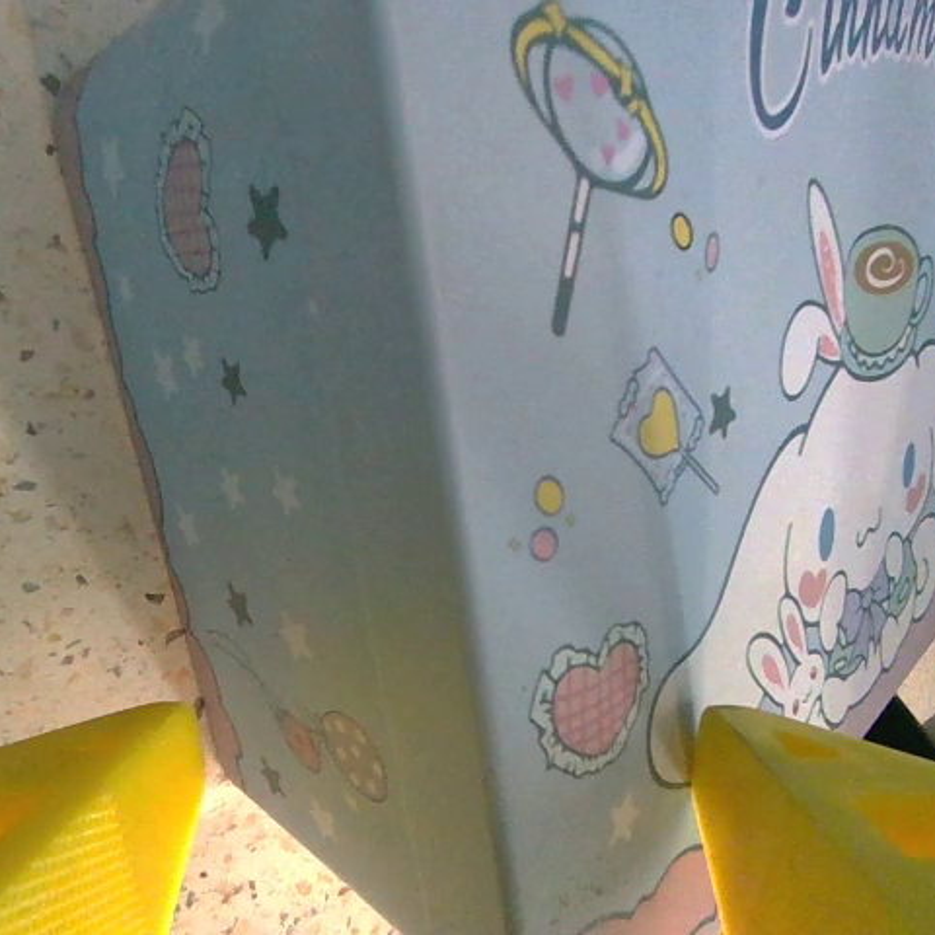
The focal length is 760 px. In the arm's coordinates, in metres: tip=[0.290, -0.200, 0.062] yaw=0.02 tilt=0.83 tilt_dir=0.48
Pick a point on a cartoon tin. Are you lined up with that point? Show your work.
Cartoon tin: pixel (454, 390)
Spot straight below the gripper: (444, 744)
Error right in the picture ≈ -0.020 m
Error up in the picture ≈ 0.044 m
Picture right, in the arm's axes = (cos(yaw), sin(yaw)) = (cos(0.02), sin(0.02)) = (1.000, 0.020)
Picture up, in the arm's axes = (-sin(yaw), cos(yaw)) = (-0.020, 1.000)
Move = error right · picture right + error up · picture up = -0.020 · (1.000, 0.020) + 0.044 · (-0.020, 1.000) = (-0.021, 0.044) m
New position = tip + move = (0.290, -0.200) + (-0.021, 0.044) = (0.269, -0.156) m
Length of the move = √((-0.021)² + 0.044²) = 0.049 m
Lined up (within 0.02 m)? 0.049 ≥ 0.02, so no
